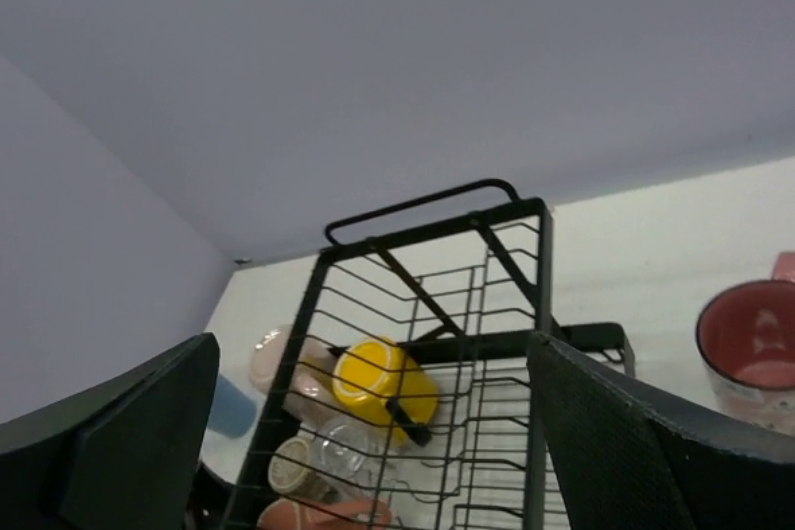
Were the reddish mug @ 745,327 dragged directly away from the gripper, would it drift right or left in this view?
right

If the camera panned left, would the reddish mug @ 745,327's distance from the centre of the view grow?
yes

